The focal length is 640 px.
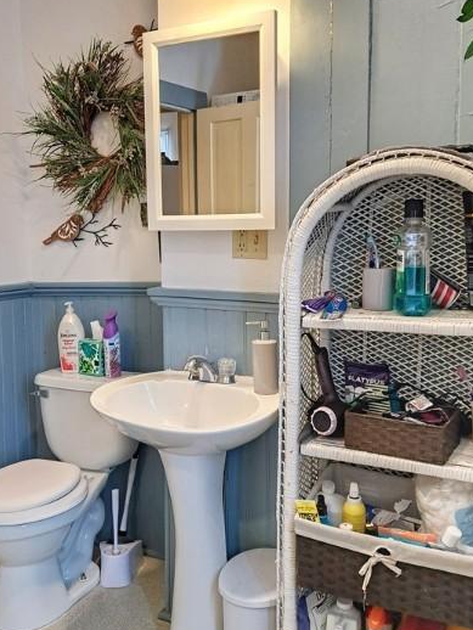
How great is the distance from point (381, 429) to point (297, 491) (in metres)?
0.27

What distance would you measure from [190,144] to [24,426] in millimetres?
1407

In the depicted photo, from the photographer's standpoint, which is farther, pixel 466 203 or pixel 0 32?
pixel 0 32

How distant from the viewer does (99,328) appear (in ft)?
7.73

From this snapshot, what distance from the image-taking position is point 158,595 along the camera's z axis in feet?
7.45

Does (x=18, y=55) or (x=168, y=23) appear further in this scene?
(x=18, y=55)

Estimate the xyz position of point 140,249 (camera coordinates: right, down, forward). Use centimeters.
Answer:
(-36, -25, 239)

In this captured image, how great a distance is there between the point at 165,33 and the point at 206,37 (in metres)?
0.14

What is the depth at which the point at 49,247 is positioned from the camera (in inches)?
101

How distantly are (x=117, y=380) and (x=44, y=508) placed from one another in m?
0.45

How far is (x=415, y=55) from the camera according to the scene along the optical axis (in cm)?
162

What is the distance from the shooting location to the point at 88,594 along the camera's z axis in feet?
7.47

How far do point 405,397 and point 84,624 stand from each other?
1.30 meters

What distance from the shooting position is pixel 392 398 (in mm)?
1601

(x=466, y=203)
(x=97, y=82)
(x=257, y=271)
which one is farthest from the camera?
(x=97, y=82)

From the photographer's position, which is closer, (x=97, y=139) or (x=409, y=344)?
(x=409, y=344)

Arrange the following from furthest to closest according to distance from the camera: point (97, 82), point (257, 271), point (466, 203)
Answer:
1. point (97, 82)
2. point (257, 271)
3. point (466, 203)

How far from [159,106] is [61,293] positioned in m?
0.96

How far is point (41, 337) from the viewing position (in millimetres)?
2626

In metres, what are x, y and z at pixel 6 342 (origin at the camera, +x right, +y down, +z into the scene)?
(-0.91, 0.11, 2.50)

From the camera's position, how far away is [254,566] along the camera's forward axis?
6.09 feet

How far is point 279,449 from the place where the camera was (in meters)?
1.59

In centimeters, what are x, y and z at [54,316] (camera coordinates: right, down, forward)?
(-74, 1, 259)
